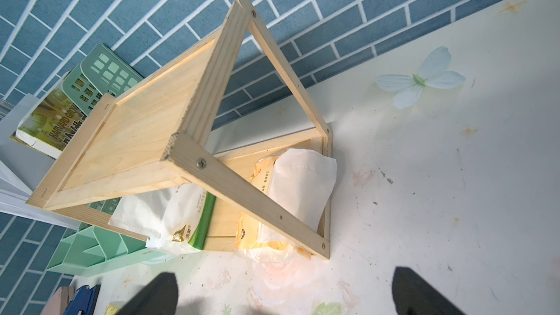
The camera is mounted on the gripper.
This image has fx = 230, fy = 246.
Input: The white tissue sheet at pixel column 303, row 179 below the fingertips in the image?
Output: no
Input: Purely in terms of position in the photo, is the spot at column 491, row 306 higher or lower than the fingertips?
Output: lower
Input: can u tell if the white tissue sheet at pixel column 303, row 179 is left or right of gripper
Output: right
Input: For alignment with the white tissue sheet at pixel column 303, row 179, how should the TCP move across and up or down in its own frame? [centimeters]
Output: right 2.9 centimetres, down 7.3 centimetres
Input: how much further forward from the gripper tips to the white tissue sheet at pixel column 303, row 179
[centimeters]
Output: approximately 17.8 centimetres
